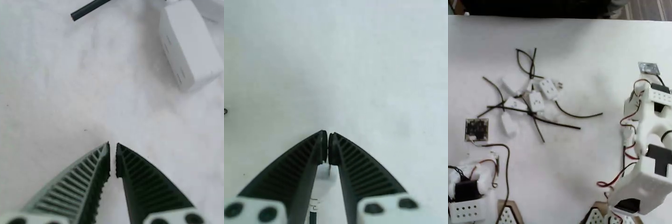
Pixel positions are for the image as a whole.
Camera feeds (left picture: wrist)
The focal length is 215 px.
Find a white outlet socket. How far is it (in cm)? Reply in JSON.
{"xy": [190, 43], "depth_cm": 13.5}
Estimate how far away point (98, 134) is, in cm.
15.5
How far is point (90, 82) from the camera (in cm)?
15.8
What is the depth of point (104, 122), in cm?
15.6
